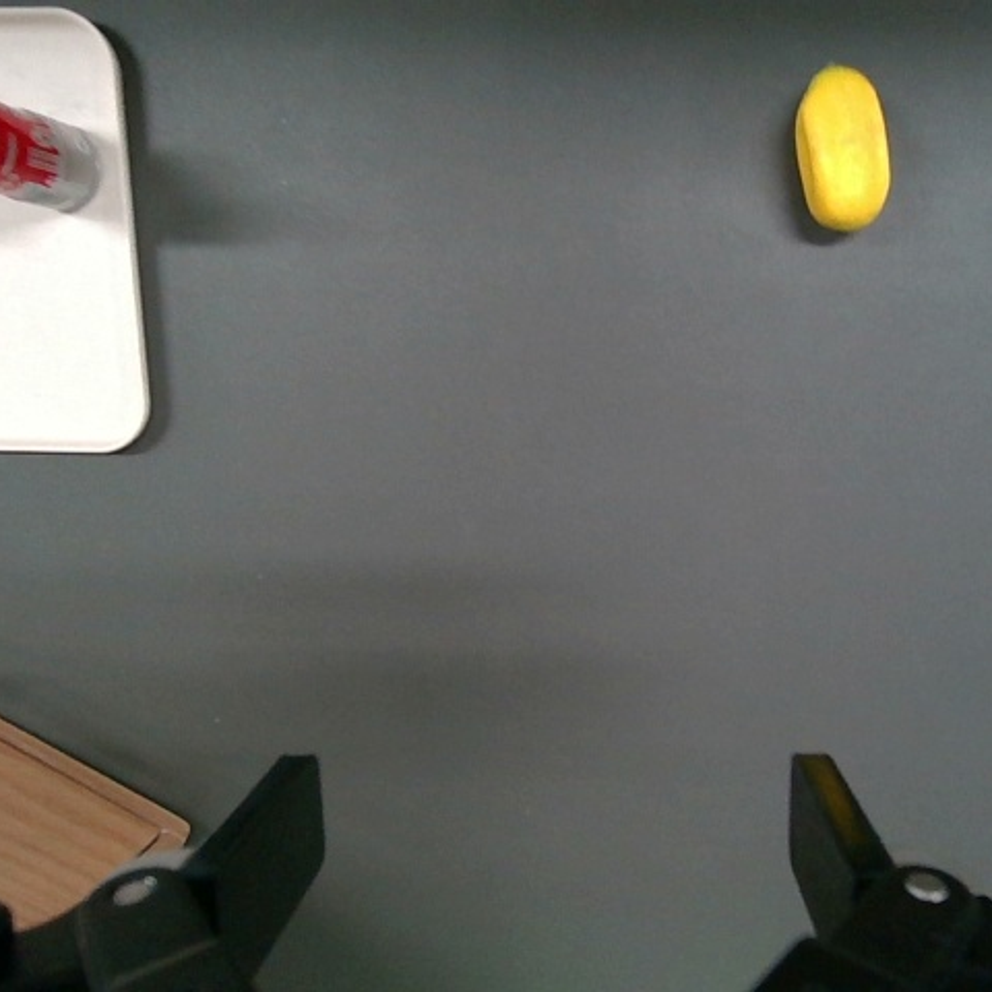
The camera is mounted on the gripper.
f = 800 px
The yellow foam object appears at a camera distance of seventeen inches.
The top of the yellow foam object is two inches above the tabletop.
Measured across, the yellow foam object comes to two inches.
